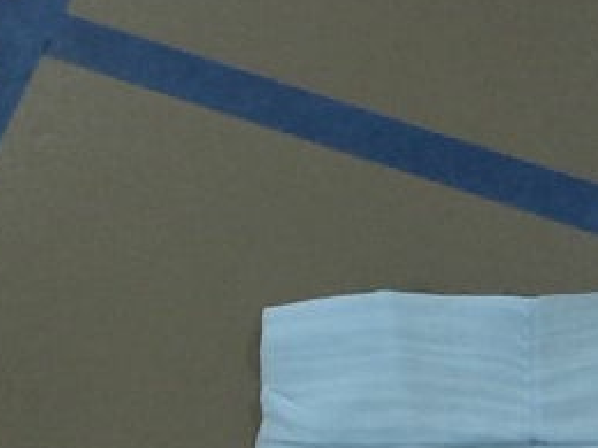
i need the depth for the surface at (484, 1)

21 centimetres.

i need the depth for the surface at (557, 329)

19 centimetres.

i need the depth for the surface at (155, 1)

22 centimetres.

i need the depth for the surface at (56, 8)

22 centimetres.

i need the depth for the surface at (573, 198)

20 centimetres.

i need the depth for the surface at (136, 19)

21 centimetres.

